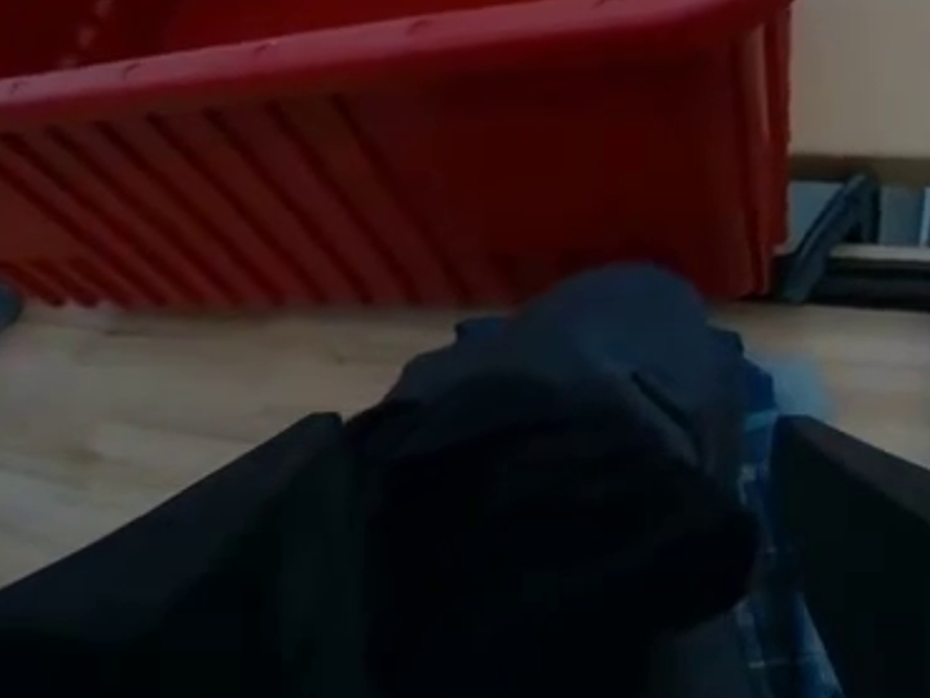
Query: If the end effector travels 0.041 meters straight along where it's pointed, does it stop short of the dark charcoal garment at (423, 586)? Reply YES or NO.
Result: YES
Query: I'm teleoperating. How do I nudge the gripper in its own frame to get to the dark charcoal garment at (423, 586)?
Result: It's 0.026 meters to the left, 0.080 meters down and 0.068 meters forward in the gripper's frame.
